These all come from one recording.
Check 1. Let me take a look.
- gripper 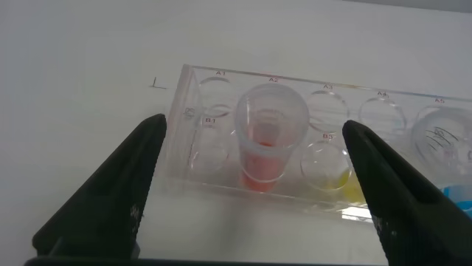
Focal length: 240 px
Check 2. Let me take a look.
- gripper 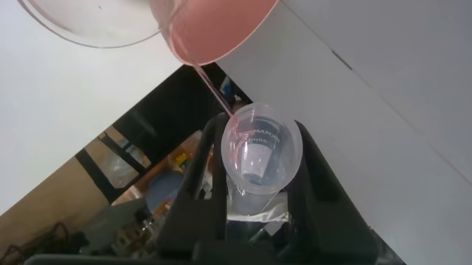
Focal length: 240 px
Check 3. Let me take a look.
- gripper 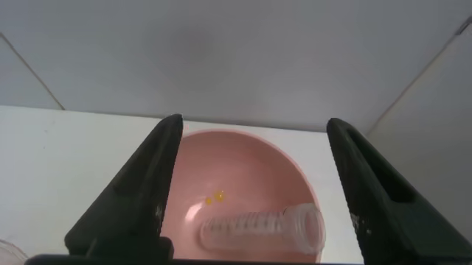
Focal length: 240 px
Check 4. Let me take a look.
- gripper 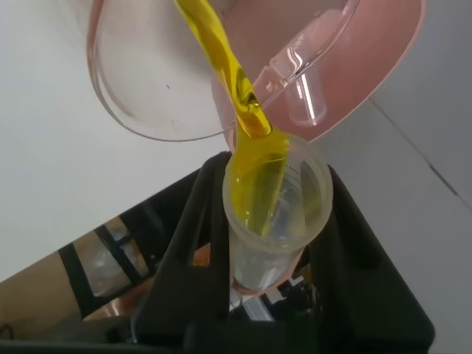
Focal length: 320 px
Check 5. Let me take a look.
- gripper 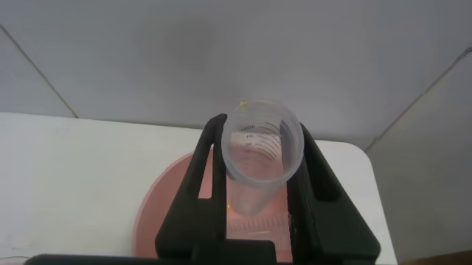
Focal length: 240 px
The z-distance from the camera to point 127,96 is 0.275 m.
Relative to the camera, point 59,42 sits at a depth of 0.219 m.
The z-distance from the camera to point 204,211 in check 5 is 0.073 m.
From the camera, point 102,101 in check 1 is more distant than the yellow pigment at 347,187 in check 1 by 0.050 m.
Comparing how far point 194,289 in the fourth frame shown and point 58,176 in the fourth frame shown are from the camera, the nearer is point 194,289 in the fourth frame shown.
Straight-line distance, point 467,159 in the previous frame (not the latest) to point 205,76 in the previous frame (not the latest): 0.276 m.
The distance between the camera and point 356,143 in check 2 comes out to 0.438 m.
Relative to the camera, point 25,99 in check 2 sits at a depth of 0.227 m.
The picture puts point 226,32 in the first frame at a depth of 0.274 m.
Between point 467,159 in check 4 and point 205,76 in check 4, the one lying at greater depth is point 467,159 in check 4.
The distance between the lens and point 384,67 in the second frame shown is 0.362 m.
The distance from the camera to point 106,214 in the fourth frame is 0.360 m.
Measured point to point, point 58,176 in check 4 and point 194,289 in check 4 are 0.233 m apart.
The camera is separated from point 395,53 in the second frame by 0.348 m.
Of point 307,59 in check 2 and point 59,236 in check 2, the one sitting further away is point 59,236 in check 2.
